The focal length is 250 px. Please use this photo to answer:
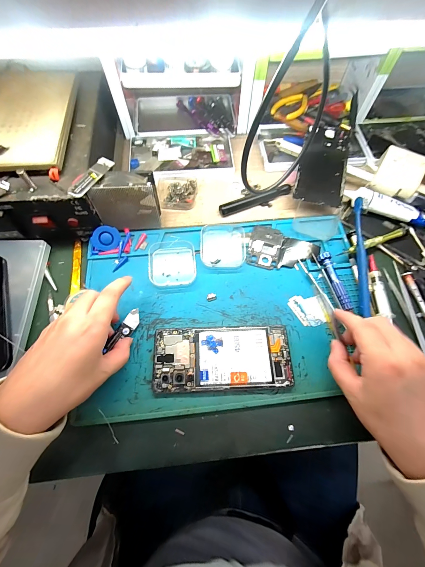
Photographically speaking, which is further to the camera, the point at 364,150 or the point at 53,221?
the point at 364,150

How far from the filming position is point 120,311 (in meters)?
0.326

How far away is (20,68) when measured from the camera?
0.397 m

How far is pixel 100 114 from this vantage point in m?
0.365

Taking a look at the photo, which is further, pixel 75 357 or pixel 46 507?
pixel 46 507

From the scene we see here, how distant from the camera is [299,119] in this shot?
1.452ft

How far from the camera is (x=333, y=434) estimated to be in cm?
27.6

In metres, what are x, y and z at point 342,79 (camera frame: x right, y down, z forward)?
(0.252, -0.393, 0.483)

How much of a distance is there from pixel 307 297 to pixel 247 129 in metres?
0.328

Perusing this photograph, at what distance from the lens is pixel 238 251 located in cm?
36.0

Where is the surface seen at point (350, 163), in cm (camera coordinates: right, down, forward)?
(23.4, -20.3, 42.5)

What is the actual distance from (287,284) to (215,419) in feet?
0.629

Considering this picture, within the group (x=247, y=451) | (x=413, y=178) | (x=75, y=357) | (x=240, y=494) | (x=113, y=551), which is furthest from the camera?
(x=240, y=494)

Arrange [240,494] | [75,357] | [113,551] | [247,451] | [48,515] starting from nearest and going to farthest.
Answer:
1. [75,357]
2. [247,451]
3. [113,551]
4. [240,494]
5. [48,515]

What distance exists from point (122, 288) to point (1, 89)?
0.310 meters

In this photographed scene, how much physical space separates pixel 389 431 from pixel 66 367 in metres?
0.279

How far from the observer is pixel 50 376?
203 millimetres

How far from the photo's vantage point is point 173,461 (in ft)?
0.870

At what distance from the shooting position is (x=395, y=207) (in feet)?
1.224

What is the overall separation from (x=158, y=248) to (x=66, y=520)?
3.241 ft

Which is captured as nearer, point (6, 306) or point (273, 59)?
point (6, 306)

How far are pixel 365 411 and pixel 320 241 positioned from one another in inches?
9.00

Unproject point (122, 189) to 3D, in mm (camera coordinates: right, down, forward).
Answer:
(-109, -114, 302)
